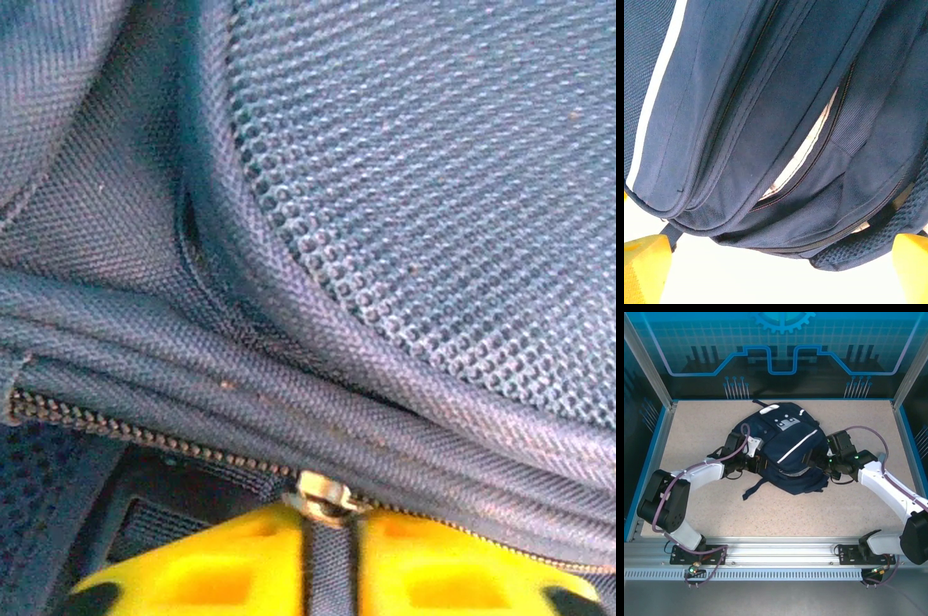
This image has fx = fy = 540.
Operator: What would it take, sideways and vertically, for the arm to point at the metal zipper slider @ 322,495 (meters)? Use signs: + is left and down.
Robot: 0.001, -0.016
